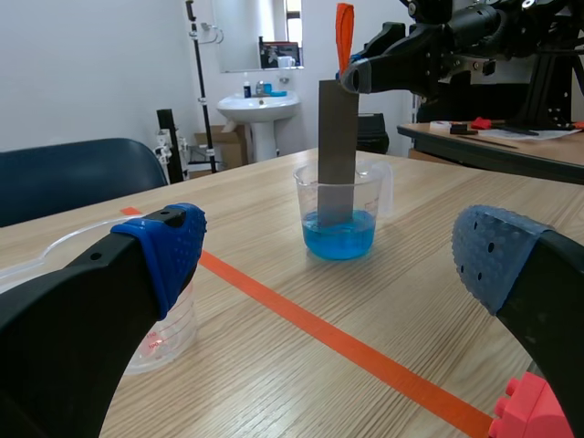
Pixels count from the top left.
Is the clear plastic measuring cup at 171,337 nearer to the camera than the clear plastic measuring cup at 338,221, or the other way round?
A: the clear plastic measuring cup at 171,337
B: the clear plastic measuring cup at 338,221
A

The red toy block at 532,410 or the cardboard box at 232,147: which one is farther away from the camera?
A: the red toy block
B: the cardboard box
B

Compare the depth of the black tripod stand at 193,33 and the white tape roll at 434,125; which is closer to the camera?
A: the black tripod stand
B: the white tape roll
B

